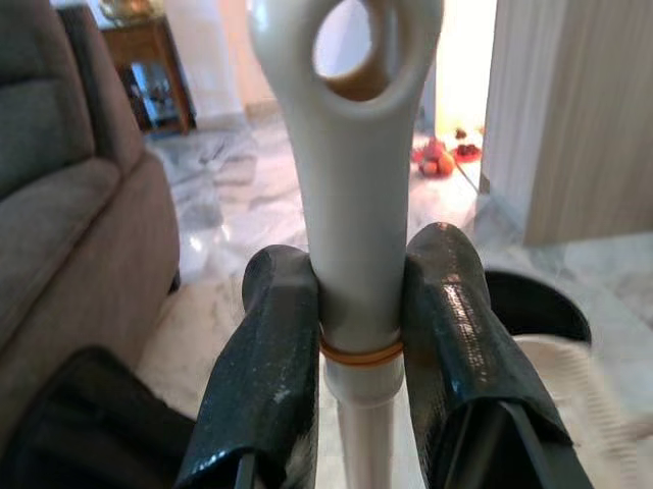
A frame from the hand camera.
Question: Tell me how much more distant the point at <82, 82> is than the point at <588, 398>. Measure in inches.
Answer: 18.2 inches.

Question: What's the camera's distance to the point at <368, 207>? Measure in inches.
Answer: 3.0 inches.

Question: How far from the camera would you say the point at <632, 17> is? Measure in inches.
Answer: 37.3 inches.

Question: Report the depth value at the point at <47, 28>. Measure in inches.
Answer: 33.0 inches.

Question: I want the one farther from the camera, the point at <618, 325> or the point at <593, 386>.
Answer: The point at <618, 325>.

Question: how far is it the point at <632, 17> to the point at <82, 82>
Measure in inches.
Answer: 48.8 inches.

